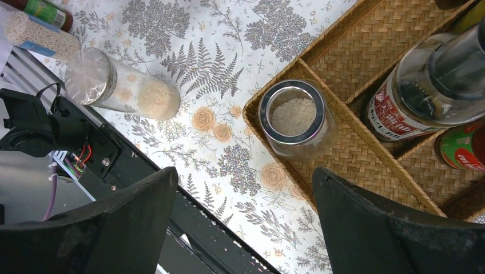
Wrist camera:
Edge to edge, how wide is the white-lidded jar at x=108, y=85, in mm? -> 60 mm
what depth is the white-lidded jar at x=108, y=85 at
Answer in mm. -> 281 mm
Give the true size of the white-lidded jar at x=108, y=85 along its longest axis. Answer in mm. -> 160 mm
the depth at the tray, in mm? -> 343 mm
